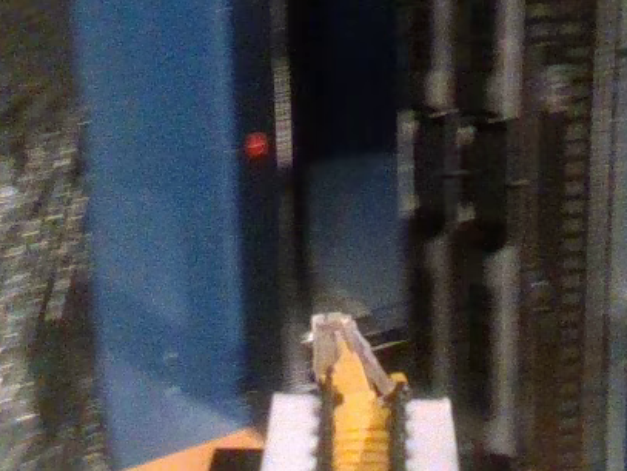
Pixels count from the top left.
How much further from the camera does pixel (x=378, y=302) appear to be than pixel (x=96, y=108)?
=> 3.5 inches
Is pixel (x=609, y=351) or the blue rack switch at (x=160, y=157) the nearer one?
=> Pixel (x=609, y=351)
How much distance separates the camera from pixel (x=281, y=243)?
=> 16.6 inches
